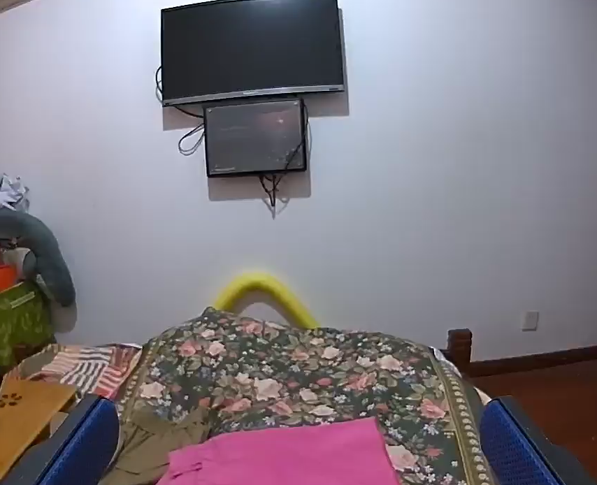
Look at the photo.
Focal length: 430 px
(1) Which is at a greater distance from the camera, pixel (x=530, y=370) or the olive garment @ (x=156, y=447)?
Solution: That would be pixel (x=530, y=370).
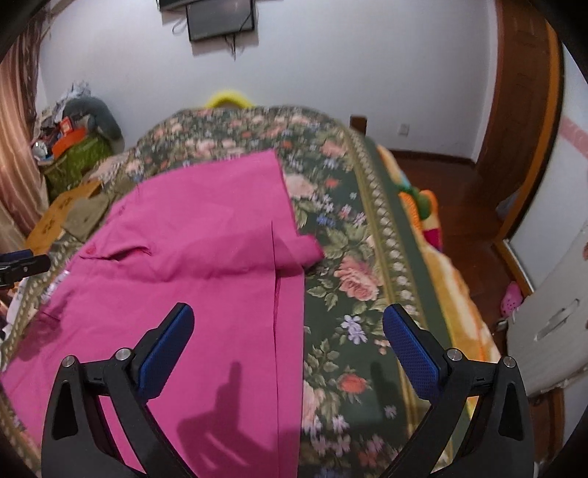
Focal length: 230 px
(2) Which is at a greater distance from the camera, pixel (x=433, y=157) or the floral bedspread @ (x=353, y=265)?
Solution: That would be pixel (x=433, y=157).
